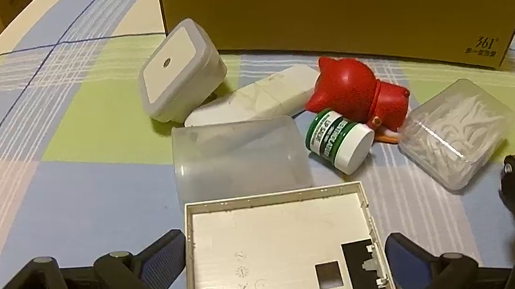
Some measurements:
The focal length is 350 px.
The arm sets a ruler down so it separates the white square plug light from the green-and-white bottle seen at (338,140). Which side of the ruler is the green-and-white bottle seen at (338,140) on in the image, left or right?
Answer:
right
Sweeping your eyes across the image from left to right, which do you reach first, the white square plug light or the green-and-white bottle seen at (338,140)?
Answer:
the white square plug light
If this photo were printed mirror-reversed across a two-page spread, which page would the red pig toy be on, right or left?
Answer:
left
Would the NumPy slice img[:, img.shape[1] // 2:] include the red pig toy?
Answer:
yes
